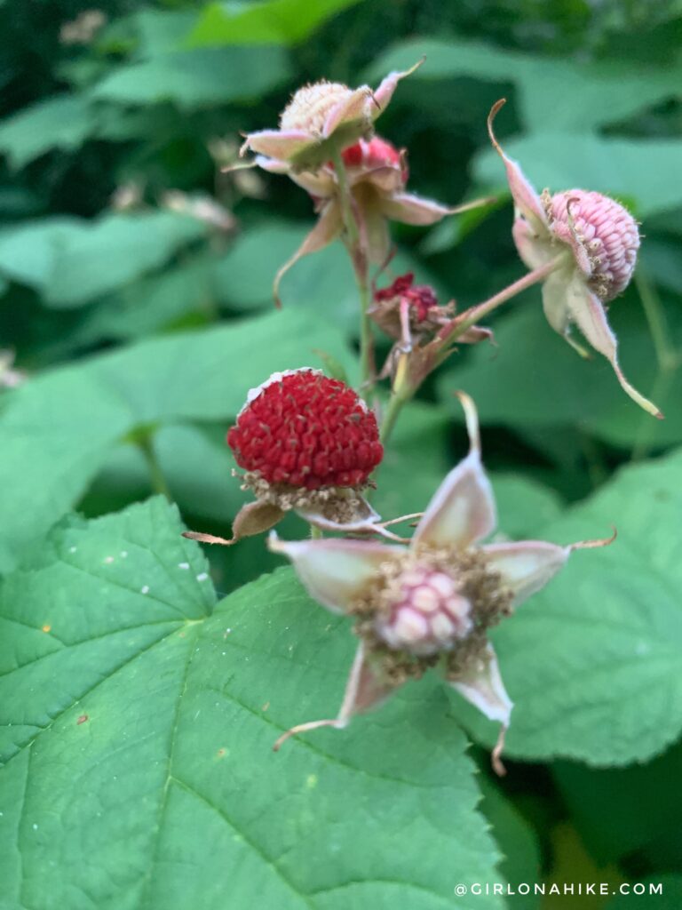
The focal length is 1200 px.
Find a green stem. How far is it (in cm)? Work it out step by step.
Position in the image: (357, 270)
Edges: (337, 148), (370, 387)
Apparent span = √((370 - 337)² + (387 - 148)²) = 241 px
True span ≈ 2.9 cm
Depth = focal length × true span / apparent span = 1200 × 2.9 / 241 = 14.4 cm
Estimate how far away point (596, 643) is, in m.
0.172
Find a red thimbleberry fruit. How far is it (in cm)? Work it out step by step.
Position in the image: (307, 432)
Edges: (236, 421), (382, 447)
Apparent span = √((382 - 236)² + (447 - 421)²) = 148 px
True span ≈ 1.5 cm
Depth = focal length × true span / apparent span = 1200 × 1.5 / 148 = 12.2 cm
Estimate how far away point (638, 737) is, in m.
0.157
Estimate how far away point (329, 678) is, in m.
0.119
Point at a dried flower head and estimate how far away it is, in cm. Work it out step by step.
Position in the image: (428, 594)
Edges: (275, 746), (494, 525)
Apparent span = √((494 - 275)² + (746 - 525)²) = 311 px
True span ≈ 2.8 cm
Depth = focal length × true span / apparent span = 1200 × 2.8 / 311 = 10.8 cm
